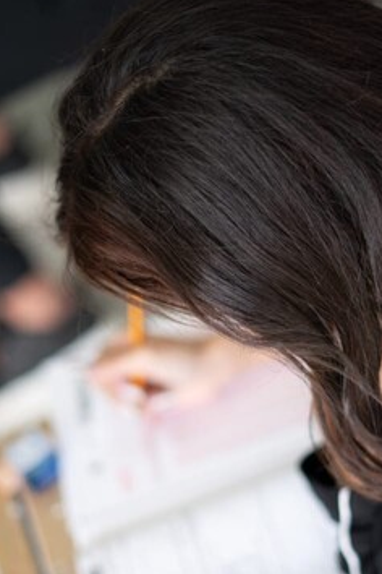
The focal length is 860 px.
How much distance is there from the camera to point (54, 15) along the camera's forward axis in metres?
1.05

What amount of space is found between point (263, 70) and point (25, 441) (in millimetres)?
468

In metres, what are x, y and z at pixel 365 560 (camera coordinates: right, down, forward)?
(0.13, 0.21, 0.65)

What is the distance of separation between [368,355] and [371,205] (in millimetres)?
102

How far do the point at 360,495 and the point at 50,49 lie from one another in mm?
698

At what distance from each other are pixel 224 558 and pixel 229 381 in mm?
178

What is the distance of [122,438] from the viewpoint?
2.66ft

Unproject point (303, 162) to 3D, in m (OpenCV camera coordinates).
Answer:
(0.06, -0.07, 0.47)

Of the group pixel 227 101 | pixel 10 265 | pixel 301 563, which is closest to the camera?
pixel 227 101

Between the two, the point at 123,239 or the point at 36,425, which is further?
the point at 36,425

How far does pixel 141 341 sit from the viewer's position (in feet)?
2.72

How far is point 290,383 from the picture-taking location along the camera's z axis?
0.82 m

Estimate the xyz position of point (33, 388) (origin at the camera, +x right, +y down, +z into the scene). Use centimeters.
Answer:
(-25, 16, 137)

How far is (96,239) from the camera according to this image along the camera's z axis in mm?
542

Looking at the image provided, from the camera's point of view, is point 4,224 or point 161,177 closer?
point 161,177

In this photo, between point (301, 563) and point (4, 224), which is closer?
point (301, 563)

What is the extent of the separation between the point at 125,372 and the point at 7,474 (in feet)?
0.48

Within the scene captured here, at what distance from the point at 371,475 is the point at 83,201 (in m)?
0.27

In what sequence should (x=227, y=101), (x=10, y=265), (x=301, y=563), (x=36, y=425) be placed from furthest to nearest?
(x=10, y=265), (x=36, y=425), (x=301, y=563), (x=227, y=101)

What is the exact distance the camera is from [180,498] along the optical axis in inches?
30.5

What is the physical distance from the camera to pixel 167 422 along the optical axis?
82cm

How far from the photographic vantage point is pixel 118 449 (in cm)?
80

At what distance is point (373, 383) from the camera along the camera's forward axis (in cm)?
54
